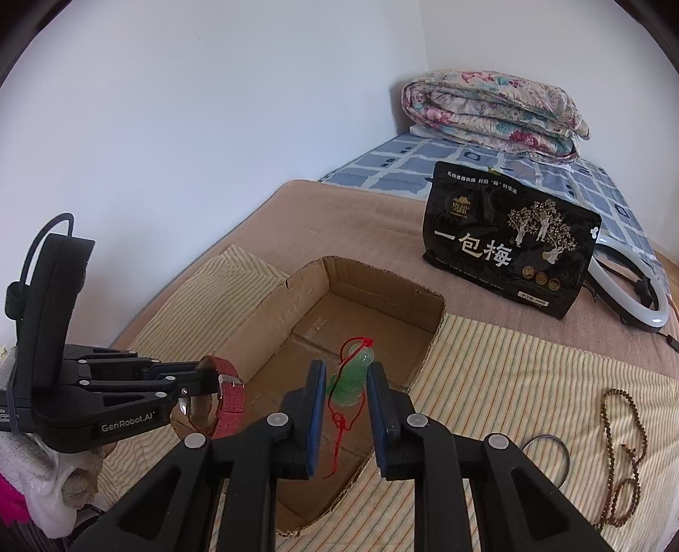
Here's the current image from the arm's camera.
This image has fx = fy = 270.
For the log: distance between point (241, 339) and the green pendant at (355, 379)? Approximately 18.0 cm.
